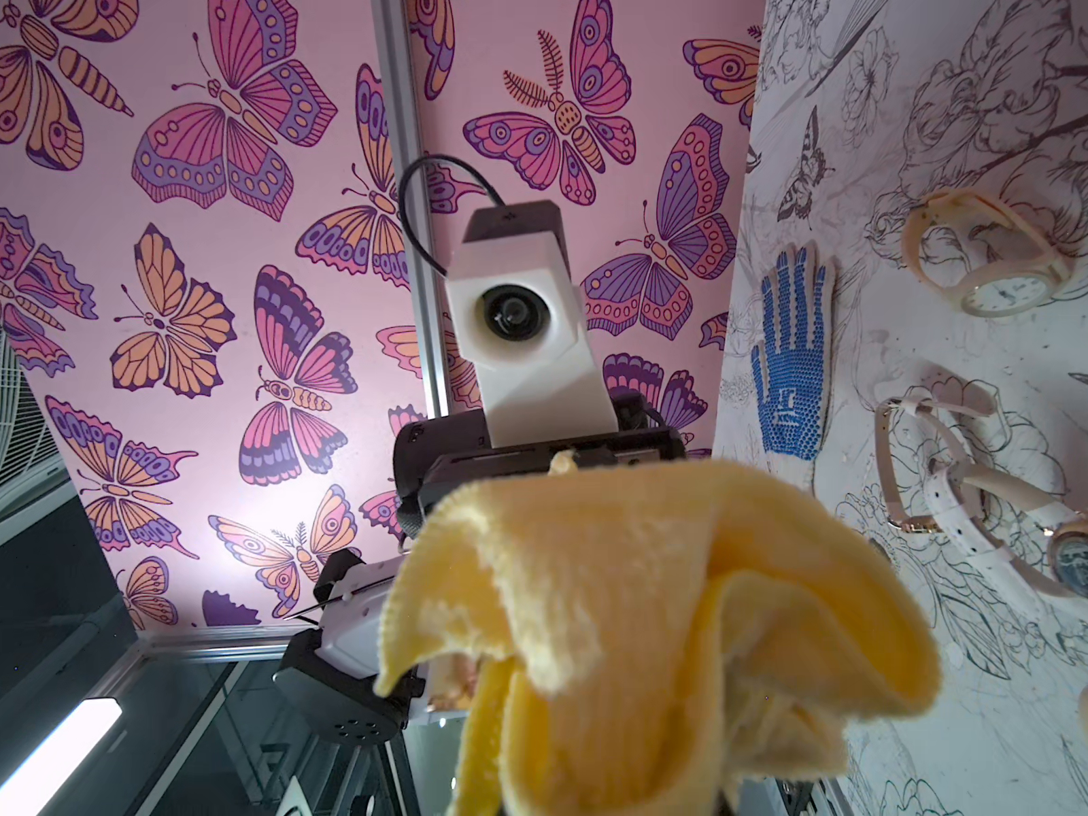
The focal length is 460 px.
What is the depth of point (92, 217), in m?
0.55
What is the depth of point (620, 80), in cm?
54.1
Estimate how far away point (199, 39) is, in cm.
49.4
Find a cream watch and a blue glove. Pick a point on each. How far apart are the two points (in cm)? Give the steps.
Cream watch: pixel (1006, 287), depth ≈ 19.3 cm
Blue glove: pixel (793, 355), depth ≈ 39.7 cm
Offset in the image plane ≈ 1.2 cm
Depth offset = 39.7 - 19.3 = 20.4 cm
Distance = √(offset in the image plane² + depth offset²) = √(1.2² + 20.4²) = 20.4 cm
